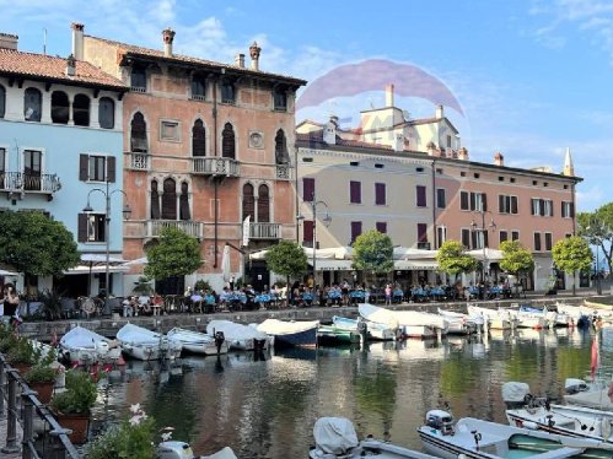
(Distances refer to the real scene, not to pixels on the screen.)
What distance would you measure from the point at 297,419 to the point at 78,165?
25.9m

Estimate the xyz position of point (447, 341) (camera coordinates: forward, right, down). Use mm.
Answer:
(37535, 7310, 5819)

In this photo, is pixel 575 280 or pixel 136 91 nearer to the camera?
pixel 136 91

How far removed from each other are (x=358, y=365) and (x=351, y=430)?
57.2 ft

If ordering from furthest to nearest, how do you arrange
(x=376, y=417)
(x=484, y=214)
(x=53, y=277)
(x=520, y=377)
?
(x=484, y=214) > (x=53, y=277) > (x=520, y=377) > (x=376, y=417)

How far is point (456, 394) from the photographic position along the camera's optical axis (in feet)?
71.2

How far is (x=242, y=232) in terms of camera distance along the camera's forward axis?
145ft

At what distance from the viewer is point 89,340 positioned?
29200 millimetres

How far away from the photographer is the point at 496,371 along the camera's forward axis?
26557 mm

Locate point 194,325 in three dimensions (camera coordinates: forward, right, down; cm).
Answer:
(3580, -531, 461)

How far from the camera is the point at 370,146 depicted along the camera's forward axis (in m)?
52.3

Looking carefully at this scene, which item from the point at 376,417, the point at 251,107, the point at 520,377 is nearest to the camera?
the point at 376,417

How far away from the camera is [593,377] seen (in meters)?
15.5

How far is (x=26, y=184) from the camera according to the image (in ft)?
125

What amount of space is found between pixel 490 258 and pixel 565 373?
82.8 feet

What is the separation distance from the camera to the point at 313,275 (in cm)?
4637

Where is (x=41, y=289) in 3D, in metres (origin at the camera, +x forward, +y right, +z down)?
(38.19, -13.24, 2.98)

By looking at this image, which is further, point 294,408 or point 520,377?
point 520,377

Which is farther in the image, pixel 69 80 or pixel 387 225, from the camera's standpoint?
pixel 387 225

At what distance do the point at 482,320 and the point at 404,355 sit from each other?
37.4ft

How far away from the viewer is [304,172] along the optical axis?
158ft

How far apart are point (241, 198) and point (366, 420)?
28.5 metres

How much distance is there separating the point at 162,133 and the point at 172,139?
0.68 meters
